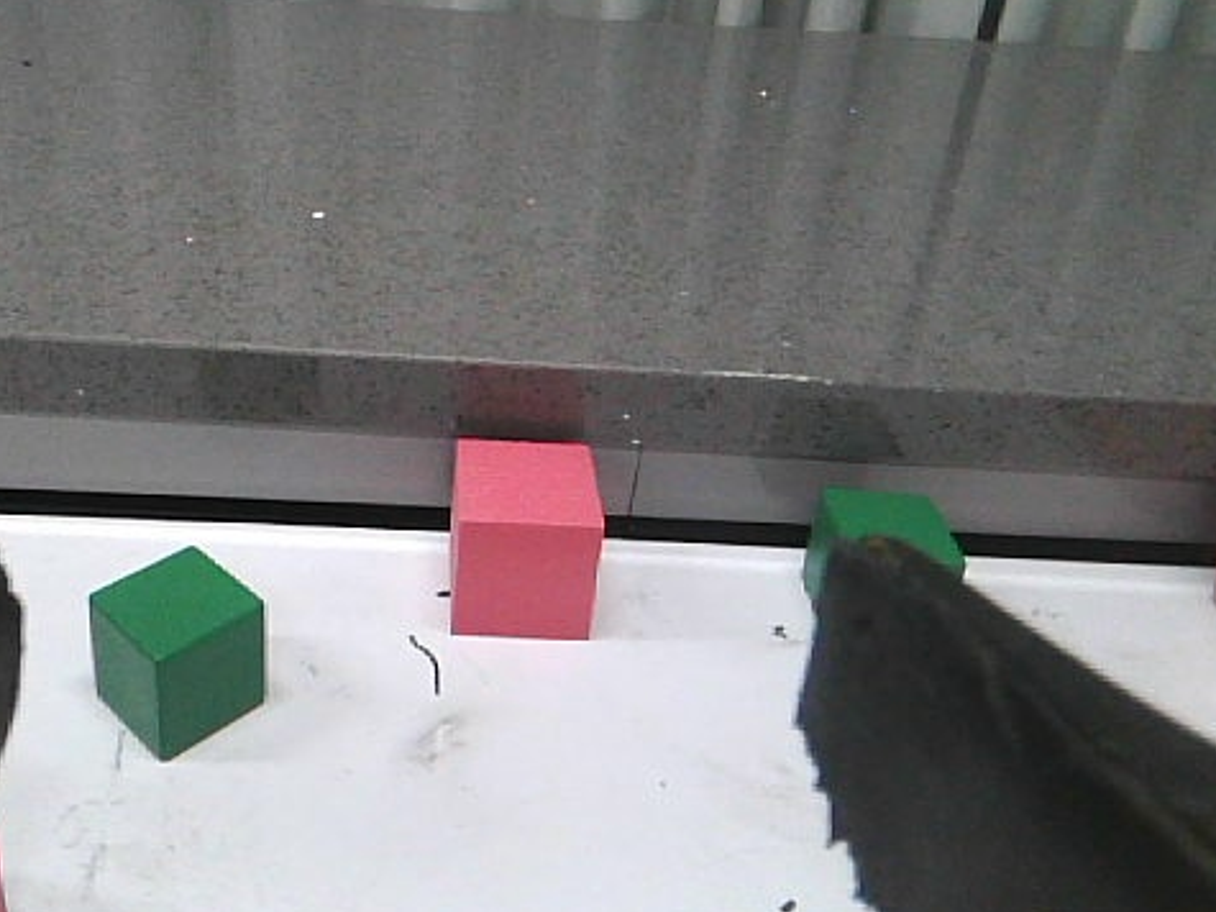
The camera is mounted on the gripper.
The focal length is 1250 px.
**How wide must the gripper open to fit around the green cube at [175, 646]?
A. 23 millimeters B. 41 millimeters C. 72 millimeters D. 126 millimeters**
C. 72 millimeters

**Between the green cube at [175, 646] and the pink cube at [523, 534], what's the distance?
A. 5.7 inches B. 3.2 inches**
A. 5.7 inches

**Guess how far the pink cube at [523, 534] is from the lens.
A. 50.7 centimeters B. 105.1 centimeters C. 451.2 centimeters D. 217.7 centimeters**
A. 50.7 centimeters

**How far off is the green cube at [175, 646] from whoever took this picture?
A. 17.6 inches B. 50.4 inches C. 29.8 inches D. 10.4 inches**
A. 17.6 inches

